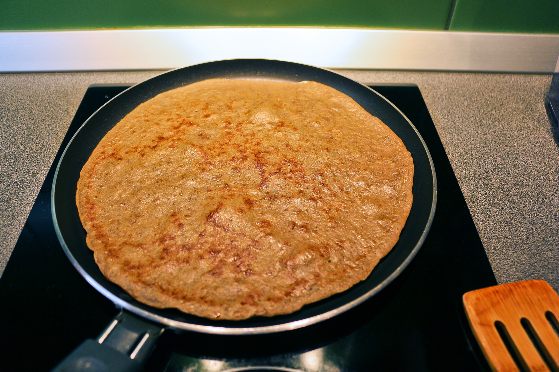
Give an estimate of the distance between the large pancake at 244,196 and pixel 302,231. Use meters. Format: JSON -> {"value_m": 0.046}
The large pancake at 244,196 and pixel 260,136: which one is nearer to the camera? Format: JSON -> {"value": "large pancake at 244,196"}
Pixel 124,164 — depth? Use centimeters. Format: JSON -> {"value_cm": 29.0}
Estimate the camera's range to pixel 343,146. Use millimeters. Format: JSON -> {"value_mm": 301}
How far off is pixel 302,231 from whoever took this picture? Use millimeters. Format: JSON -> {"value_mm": 250}
